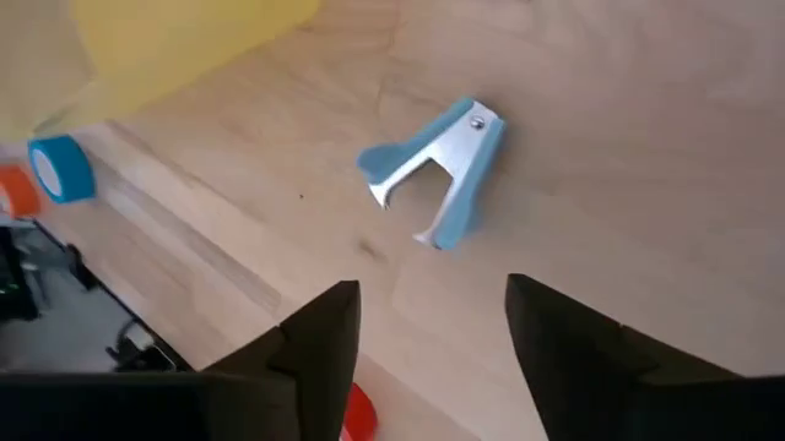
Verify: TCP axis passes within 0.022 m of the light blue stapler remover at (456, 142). no
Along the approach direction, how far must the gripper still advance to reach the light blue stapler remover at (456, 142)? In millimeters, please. approx. 51 mm
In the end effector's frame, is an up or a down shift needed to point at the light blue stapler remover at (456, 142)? up
